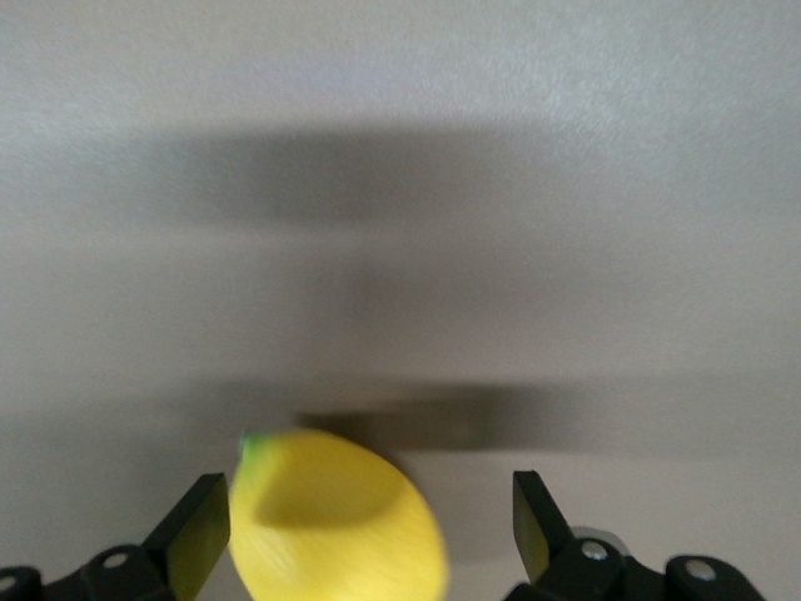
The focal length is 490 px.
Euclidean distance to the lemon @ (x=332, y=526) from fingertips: 1.1 inches
